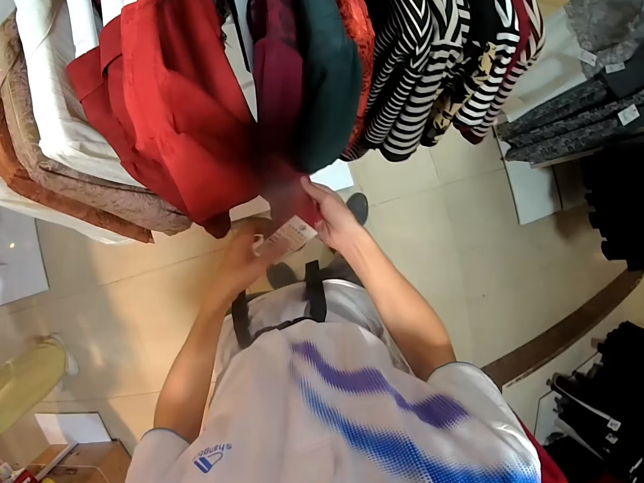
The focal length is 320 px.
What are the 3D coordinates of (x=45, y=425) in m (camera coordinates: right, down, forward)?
(-1.664, 1.176, 1.196)

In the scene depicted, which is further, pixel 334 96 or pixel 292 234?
pixel 292 234

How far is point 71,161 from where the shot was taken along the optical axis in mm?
258

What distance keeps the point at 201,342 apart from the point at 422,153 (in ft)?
4.759

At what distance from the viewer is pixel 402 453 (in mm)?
208

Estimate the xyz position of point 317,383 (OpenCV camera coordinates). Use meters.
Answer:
(-0.002, 0.151, 0.321)

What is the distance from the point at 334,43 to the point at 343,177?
1.179 m

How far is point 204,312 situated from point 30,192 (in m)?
0.288

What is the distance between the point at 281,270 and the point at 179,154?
109.9 cm

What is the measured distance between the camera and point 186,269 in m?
1.130

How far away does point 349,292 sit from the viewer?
0.603 meters

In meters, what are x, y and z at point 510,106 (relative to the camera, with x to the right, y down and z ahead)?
(1.249, -0.854, 1.699)

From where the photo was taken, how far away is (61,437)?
47.74 inches

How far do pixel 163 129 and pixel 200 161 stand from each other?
0.211 ft

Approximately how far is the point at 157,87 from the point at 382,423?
330 millimetres

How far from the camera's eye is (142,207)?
47.4cm

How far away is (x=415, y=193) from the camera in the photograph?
1573mm

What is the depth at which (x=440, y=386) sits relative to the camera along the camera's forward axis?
306mm

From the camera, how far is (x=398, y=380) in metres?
0.342
